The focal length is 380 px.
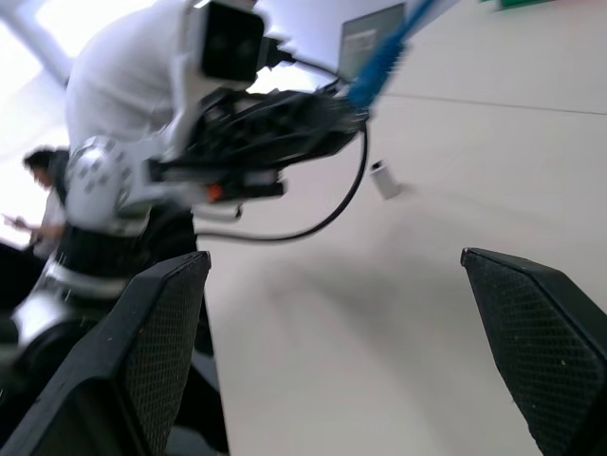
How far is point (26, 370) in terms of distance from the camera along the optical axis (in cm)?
28.1

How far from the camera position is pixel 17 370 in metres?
0.280

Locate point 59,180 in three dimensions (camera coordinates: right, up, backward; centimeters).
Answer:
(-19.3, 3.9, -29.7)

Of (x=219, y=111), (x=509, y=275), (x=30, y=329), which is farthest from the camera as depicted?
(x=30, y=329)

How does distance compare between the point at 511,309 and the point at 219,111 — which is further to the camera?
the point at 219,111

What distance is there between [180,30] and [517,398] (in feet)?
0.683

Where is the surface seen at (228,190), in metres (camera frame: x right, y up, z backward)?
(-0.039, 0.022, -0.207)

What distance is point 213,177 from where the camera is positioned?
19.6cm

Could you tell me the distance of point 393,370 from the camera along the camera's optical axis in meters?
0.233

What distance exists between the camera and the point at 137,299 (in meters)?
0.069

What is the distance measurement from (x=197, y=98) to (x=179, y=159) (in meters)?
0.034

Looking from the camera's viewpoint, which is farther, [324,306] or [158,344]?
[324,306]

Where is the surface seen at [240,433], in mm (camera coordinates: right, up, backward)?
(-42, -145, -266)

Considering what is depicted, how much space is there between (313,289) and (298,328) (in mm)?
40

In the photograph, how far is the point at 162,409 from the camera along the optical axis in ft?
0.225

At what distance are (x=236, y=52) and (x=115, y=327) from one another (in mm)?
180

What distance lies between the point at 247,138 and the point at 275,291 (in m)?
0.200

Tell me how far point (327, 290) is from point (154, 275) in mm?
254

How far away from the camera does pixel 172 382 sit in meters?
0.073

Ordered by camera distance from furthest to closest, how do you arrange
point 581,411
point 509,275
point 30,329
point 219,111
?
point 30,329 → point 219,111 → point 509,275 → point 581,411

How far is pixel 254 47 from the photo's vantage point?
0.207m

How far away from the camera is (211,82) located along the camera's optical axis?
0.665 feet

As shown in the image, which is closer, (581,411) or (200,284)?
(581,411)
